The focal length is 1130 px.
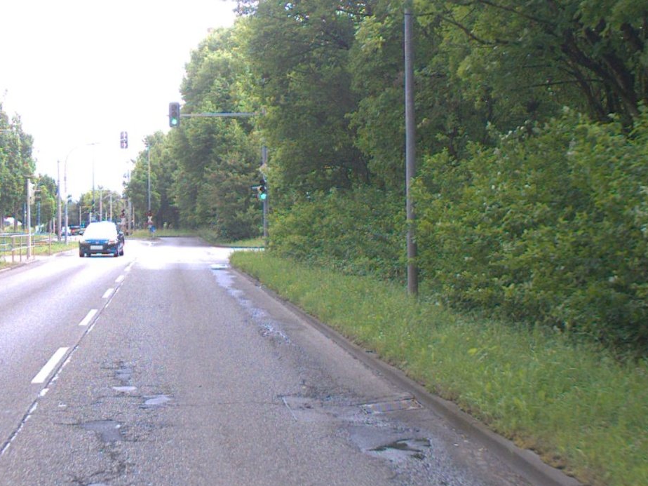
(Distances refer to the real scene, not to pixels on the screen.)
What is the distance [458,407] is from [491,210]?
19.0 ft

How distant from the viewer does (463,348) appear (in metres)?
11.2

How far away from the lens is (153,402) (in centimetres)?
974

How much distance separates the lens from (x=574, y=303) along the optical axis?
433 inches

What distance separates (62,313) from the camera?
18932 millimetres

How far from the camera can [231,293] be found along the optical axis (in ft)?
81.6

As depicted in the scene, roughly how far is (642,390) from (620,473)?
1.88m

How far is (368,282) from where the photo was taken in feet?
68.9

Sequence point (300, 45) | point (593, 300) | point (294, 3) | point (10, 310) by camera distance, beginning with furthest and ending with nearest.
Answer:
point (300, 45) > point (294, 3) > point (10, 310) > point (593, 300)

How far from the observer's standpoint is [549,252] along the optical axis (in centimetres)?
1113

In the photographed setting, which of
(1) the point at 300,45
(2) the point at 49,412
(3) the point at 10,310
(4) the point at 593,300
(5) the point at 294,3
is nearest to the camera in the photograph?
(2) the point at 49,412

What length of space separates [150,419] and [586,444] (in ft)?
11.3

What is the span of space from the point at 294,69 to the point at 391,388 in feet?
65.0

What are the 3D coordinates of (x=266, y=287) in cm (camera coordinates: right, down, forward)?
(-134, 98, 2627)

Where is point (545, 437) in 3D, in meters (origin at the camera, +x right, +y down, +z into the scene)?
(1.41, 1.19, 7.51)

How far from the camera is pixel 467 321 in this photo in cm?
1354

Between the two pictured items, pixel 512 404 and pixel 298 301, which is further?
pixel 298 301

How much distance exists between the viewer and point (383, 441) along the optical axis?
8.35 m

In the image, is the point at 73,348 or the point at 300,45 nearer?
the point at 73,348

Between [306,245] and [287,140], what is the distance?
555 centimetres

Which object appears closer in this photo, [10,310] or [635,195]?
[635,195]

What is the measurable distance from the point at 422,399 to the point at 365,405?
1.74 ft

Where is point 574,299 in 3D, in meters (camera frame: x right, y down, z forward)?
(2.34, 0.50, 11.03)
